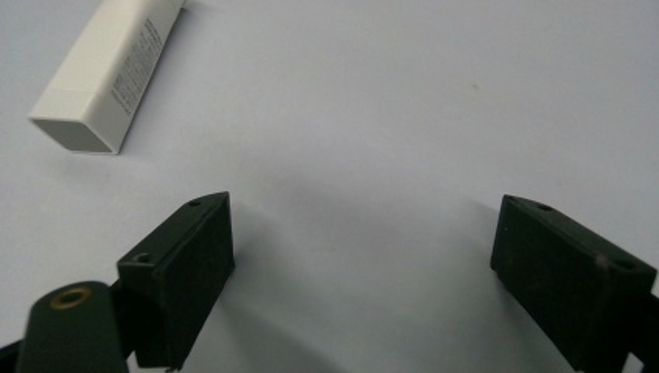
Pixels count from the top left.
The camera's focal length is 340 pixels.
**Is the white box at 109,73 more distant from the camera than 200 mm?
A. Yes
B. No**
B

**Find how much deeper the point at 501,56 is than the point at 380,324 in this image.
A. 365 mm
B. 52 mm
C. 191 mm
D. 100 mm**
B

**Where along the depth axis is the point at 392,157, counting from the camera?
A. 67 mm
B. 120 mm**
B

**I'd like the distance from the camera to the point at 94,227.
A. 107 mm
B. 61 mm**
A

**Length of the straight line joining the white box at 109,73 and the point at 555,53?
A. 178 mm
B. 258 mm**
A

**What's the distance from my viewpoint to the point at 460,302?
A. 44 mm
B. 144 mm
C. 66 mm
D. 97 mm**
D

